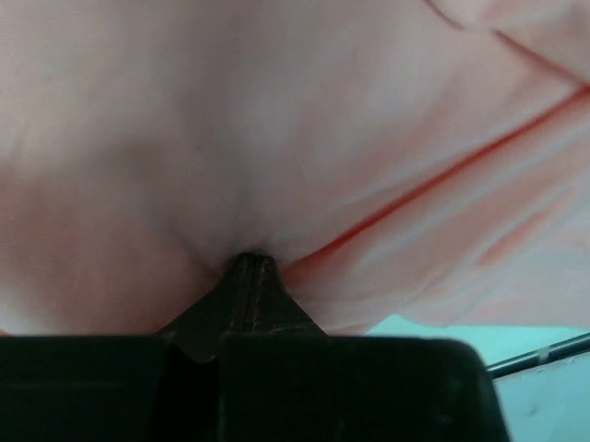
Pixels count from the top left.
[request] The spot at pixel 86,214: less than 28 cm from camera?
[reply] Yes.
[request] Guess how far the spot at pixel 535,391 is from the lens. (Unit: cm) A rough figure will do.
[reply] Approximately 28 cm.
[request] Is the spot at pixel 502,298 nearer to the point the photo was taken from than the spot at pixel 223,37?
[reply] No.
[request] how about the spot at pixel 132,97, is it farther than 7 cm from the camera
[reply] Yes.
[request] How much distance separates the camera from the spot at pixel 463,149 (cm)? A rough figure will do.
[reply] Approximately 14 cm.
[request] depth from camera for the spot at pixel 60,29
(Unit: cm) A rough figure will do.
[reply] Approximately 9 cm.
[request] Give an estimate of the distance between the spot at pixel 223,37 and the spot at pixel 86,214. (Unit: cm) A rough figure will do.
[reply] Approximately 6 cm.
